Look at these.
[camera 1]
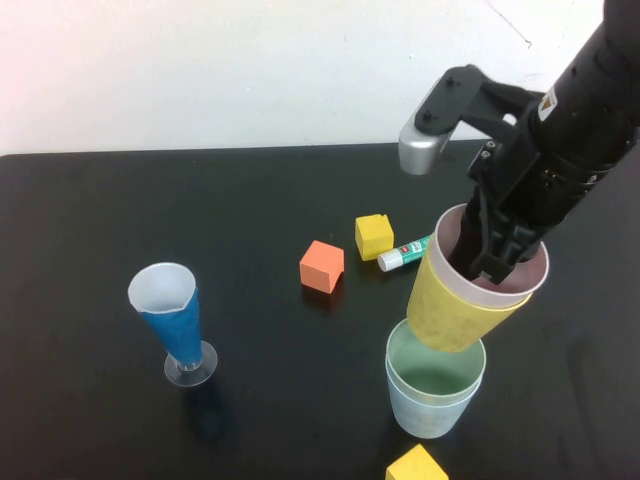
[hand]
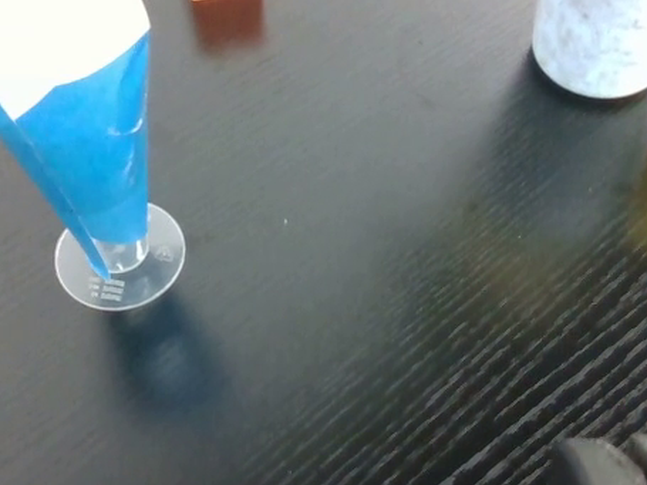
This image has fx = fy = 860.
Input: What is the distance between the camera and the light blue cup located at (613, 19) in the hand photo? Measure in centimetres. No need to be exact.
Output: 35 centimetres.
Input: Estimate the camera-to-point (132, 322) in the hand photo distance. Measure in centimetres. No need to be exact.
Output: 33 centimetres.
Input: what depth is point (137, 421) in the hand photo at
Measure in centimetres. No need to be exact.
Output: 31 centimetres.
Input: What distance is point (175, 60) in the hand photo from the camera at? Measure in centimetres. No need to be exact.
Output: 41 centimetres.
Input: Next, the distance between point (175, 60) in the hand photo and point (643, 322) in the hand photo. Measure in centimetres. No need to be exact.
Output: 24 centimetres.
